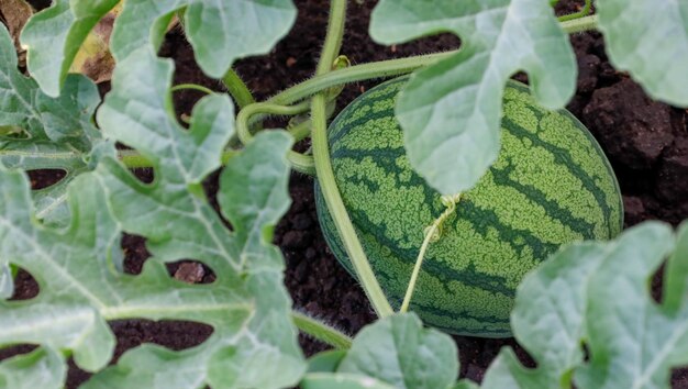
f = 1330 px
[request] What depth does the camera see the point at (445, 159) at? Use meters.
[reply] 0.683 meters.
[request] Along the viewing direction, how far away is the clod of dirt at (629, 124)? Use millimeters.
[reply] 960 millimeters.
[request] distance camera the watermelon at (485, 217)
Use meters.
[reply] 0.822 meters.
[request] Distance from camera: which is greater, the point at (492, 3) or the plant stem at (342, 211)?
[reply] The plant stem at (342, 211).
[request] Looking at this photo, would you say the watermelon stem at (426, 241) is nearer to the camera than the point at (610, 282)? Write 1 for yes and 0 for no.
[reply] 0
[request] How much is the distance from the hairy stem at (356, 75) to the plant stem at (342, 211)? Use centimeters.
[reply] 9.2 centimeters.
